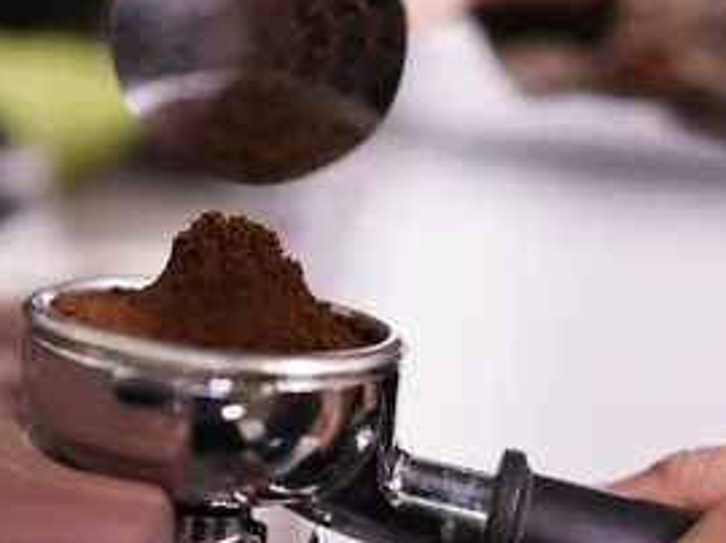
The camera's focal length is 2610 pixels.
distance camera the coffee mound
469 mm
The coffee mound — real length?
56 mm
